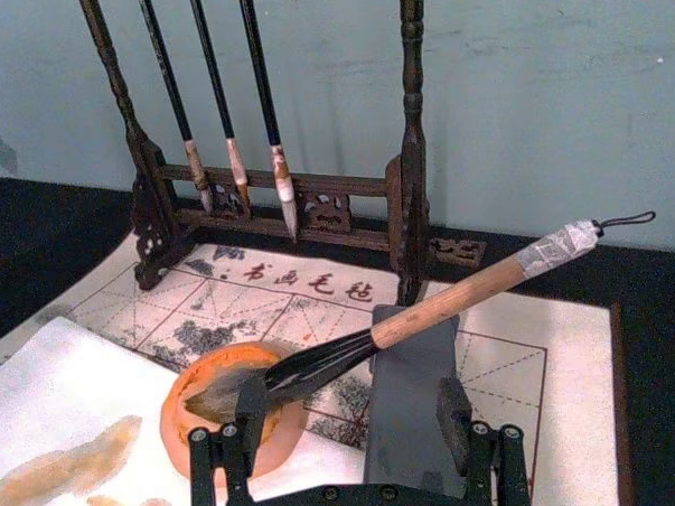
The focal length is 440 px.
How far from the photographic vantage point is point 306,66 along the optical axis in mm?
425

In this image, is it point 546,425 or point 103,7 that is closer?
point 546,425

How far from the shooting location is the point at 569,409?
0.267m

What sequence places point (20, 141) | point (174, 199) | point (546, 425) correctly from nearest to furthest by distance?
point (546, 425)
point (174, 199)
point (20, 141)

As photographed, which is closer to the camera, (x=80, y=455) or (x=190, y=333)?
(x=80, y=455)

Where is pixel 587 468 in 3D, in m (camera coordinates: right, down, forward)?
(0.135, 0.116, 0.237)

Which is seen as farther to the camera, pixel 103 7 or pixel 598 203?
pixel 103 7

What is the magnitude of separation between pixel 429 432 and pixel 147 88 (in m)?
0.506

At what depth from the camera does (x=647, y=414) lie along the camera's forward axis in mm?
260

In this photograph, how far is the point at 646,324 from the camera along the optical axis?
1.041 ft

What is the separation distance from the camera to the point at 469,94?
1.237ft

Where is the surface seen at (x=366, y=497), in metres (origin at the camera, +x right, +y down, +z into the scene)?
(0.007, 0.056, 0.101)

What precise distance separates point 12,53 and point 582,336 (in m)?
0.750

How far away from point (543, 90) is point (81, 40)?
52.3 cm

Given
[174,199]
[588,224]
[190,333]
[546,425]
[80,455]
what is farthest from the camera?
[174,199]

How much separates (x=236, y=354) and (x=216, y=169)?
0.159 meters

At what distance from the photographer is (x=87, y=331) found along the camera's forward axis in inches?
14.78

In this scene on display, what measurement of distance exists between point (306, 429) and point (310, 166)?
297 mm

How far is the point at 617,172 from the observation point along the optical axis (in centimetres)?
36.6

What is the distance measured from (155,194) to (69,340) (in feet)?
0.485

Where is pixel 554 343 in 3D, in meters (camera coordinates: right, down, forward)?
(0.152, 0.063, 0.309)

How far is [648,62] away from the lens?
31.6 centimetres

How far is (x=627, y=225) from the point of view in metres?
0.386
